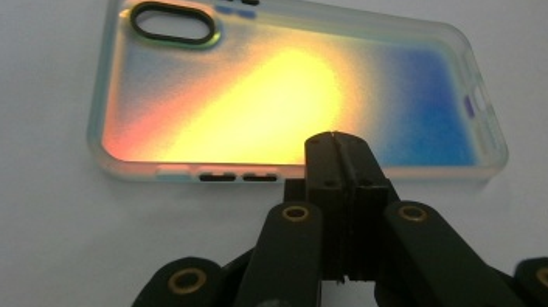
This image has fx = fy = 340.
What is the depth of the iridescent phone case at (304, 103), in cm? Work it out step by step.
Real size ≈ 16.7 cm
Opposite edges: (98, 70), (502, 135)
Size in the image = √((502 - 98)² + (135 - 70)²) = 409 px
Depth = focal length · real size / size in the image = 340 · 16.7 / 409 = 13.9 cm
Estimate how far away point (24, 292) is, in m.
0.086
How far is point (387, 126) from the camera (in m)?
0.132
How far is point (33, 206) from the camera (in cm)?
9.4
